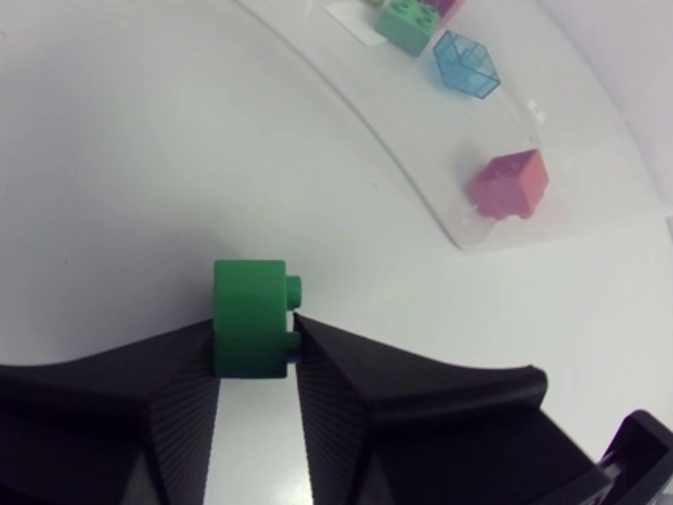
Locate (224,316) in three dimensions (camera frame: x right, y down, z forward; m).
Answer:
(-0.030, 0.017, 0.089)

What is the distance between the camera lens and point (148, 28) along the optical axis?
132 mm

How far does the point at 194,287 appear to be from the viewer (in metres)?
0.12

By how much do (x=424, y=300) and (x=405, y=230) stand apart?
0.03 meters

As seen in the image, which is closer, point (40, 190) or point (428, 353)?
point (40, 190)

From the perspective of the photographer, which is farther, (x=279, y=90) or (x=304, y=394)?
(x=279, y=90)

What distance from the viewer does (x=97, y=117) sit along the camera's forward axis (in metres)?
0.12

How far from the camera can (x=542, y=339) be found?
0.18m

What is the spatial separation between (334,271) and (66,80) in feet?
0.50

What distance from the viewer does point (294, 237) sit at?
0.443 ft

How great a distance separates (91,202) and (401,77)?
168mm

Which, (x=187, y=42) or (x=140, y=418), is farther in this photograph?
(x=187, y=42)

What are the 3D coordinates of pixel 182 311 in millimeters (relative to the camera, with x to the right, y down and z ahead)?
(-53, 22, 114)

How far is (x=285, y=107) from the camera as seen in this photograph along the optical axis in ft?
0.48

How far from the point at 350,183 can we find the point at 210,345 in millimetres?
94

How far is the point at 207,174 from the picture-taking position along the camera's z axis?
0.419ft

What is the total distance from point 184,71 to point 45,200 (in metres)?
0.09

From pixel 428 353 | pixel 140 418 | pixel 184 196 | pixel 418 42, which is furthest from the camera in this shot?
pixel 418 42

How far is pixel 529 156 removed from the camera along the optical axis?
0.495 ft

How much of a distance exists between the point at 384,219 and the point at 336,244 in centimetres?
2.6

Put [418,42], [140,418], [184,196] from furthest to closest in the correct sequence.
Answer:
[418,42], [184,196], [140,418]

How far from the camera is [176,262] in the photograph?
11.7cm

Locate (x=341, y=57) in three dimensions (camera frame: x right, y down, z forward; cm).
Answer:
(0.7, -10.2, 16.6)
